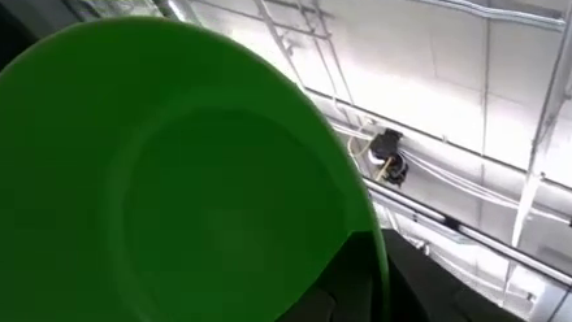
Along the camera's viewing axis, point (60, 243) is 152 mm out.
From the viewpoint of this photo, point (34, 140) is 139 mm away.
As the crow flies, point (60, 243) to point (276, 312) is 79 mm.
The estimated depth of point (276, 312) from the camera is 144 mm.
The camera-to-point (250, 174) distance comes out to 144 mm.
